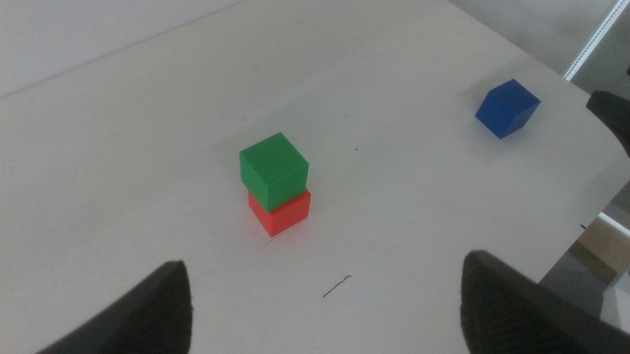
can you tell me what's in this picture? a green cube sits on top of a red one on a pale table, with a blue cube off to the upper right and dark gripper fingers at the bottom edge.
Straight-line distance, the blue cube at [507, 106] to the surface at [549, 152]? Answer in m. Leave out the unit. 0.09
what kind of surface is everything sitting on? it's a plain, pale tabletop with a few dark marks on it.
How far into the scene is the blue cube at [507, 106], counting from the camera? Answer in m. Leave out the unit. 0.60
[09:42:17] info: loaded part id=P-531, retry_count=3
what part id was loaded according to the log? the part id is P-531.
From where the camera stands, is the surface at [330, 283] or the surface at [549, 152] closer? surface at [330, 283]
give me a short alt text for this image colored cubes on a pale table, seen from above a gripper.
